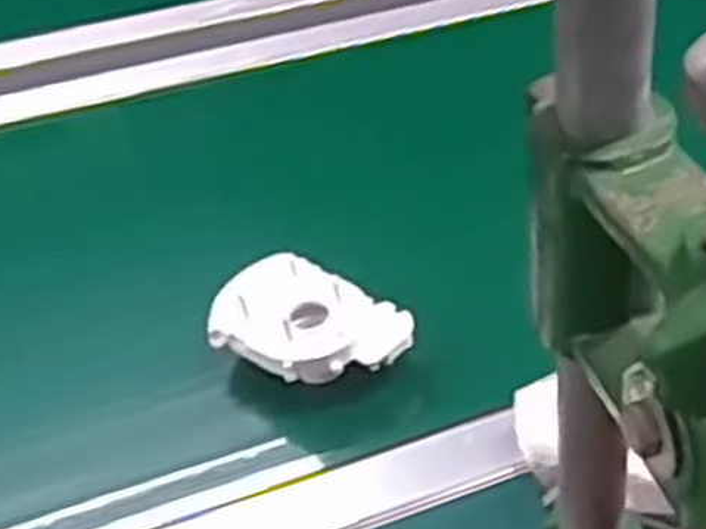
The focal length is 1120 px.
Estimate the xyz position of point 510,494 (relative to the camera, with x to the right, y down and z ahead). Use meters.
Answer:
(0.077, 0.112, 0.536)

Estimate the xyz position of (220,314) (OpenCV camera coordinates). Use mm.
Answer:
(-68, 27, 617)

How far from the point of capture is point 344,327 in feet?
1.978

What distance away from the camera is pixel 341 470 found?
1.877 feet

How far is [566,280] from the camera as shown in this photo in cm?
35.9

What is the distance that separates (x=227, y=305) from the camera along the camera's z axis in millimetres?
617

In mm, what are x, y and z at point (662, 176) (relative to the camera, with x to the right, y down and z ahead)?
(90, -26, 315)

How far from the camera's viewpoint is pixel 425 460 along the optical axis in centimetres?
56.4

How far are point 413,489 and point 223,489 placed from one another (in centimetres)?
9.7

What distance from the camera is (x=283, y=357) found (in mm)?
593

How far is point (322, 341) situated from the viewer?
0.597 meters

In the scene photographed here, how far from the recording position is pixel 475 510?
20.96 inches

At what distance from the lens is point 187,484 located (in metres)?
0.586
